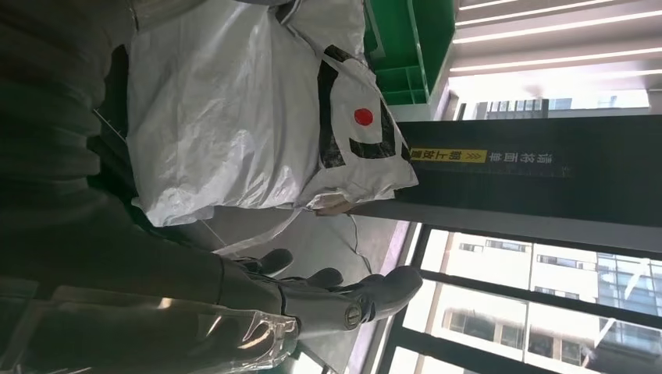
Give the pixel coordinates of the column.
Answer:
(532, 171)

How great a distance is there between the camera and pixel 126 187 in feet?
0.800

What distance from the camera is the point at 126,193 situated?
0.811 feet

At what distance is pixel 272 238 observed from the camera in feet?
1.252

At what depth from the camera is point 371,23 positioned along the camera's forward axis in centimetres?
48.7

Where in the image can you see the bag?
(234, 117)
